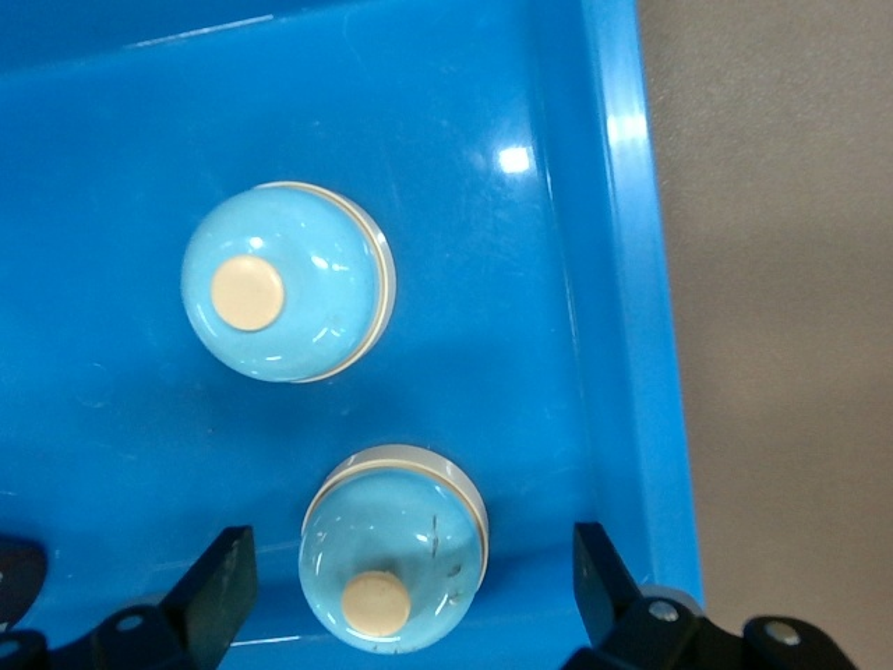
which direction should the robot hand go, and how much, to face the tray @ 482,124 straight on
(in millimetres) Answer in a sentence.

The planar move that aligns the end effector with the tray @ 482,124 is 21 mm right and 126 mm up.

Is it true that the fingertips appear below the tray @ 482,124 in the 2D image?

Yes.

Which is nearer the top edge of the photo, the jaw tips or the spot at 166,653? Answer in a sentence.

The jaw tips are closer to the top edge than the spot at 166,653.

